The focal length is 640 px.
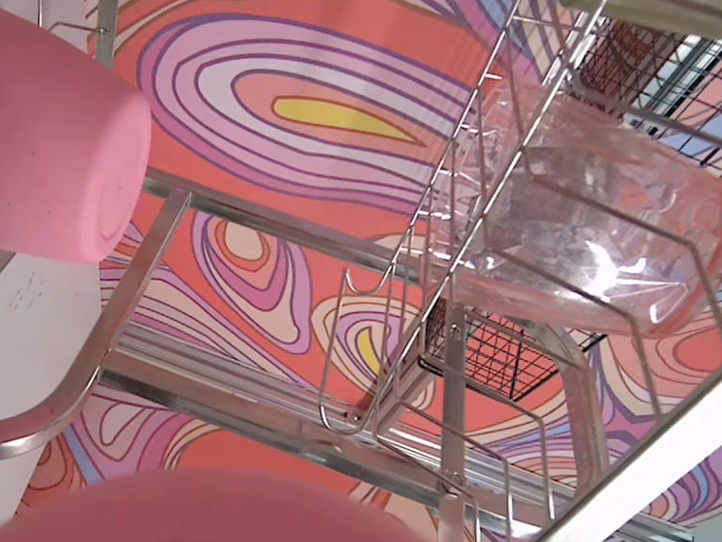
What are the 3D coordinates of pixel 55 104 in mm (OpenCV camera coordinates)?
(-94, -48, 188)

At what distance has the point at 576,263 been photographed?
262mm

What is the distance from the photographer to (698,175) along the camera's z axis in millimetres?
276

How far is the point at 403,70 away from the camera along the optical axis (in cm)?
60.6

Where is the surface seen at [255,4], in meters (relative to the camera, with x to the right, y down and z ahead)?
(-0.095, -0.210, 0.569)

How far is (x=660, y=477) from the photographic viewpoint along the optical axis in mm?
185

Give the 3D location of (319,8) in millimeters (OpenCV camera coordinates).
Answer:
(-42, -201, 568)

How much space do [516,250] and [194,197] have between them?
0.741 feet

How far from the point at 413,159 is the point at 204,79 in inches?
8.50

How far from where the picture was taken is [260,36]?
58.9 cm

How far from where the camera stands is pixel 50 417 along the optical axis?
9.65 inches

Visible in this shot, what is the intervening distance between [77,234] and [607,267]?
0.191 m

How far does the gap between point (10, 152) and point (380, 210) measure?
0.555 metres

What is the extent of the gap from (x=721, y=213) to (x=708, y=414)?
117 mm

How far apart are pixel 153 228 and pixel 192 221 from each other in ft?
1.342

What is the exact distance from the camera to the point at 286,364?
953 millimetres

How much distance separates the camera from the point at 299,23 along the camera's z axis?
1.897 ft

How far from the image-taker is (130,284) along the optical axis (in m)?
0.319
